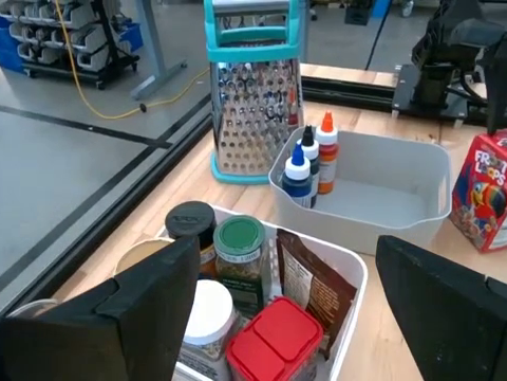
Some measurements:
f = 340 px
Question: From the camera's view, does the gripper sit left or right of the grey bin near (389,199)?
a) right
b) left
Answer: b

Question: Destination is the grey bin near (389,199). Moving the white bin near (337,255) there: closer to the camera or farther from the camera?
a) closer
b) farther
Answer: b

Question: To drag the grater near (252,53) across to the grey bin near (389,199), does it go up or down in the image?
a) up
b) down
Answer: b

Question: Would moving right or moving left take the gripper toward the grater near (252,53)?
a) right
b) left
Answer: b

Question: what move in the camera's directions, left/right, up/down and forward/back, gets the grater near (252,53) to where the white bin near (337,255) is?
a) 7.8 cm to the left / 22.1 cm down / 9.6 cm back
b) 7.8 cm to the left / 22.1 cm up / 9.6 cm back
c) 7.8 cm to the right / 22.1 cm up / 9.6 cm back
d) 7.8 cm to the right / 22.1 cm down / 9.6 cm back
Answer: d

